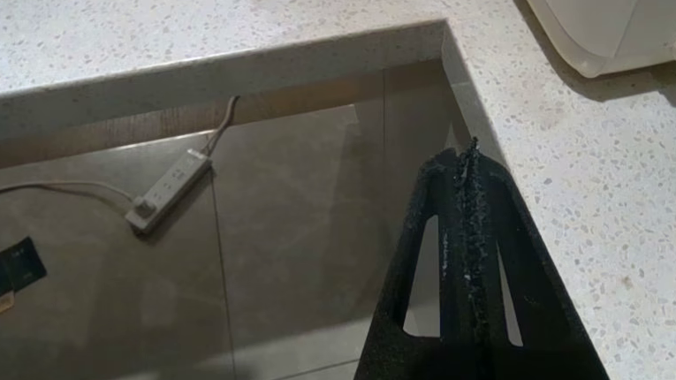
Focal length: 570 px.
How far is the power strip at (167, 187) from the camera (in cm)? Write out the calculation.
Real span ≈ 21.7 cm
Opposite edges: (132, 226), (201, 152)
Apparent span = √((201 − 132)² + (226 − 152)²) = 101 px
Depth = focal length × real span / apparent span = 570 × 21.7 / 101 = 122.5 cm
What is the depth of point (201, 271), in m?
1.184
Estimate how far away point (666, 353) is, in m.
0.265
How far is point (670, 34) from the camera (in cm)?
29.3
